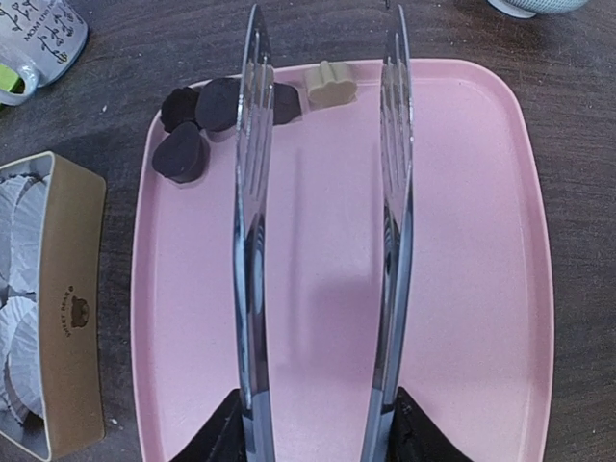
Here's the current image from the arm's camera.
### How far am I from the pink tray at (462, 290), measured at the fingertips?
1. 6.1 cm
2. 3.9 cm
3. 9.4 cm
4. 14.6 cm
3.

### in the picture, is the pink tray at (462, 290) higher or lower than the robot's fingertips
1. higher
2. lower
1.

